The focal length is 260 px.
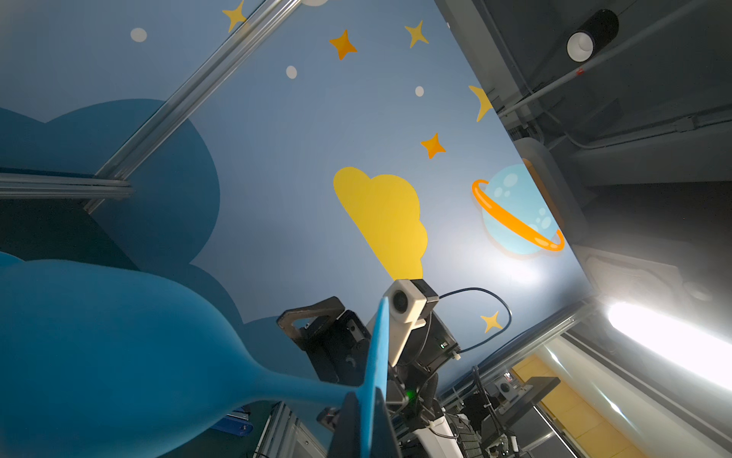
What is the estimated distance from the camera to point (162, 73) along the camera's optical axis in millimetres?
517

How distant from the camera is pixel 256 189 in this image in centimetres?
65.9

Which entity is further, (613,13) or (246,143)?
(613,13)

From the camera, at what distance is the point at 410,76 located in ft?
1.991

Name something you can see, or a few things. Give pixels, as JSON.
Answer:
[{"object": "blue glass", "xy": [99, 348]}, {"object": "ceiling", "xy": [634, 99]}]

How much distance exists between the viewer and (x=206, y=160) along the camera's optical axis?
25.22 inches

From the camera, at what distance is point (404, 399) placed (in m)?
0.237

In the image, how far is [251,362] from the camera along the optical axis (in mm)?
113

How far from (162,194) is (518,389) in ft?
3.513

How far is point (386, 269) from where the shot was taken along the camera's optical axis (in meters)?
0.715

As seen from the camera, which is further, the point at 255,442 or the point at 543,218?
the point at 543,218

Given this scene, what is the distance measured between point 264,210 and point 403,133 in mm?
400

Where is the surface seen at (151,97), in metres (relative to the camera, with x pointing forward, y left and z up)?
(0.546, 0.442, 0.312)

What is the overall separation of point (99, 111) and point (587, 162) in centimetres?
329.7

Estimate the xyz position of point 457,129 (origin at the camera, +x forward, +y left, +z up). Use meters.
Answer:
(0.637, -0.241, 0.288)

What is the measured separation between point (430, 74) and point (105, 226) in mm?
895

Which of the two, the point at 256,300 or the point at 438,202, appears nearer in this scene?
the point at 438,202

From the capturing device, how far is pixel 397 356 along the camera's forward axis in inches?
10.87
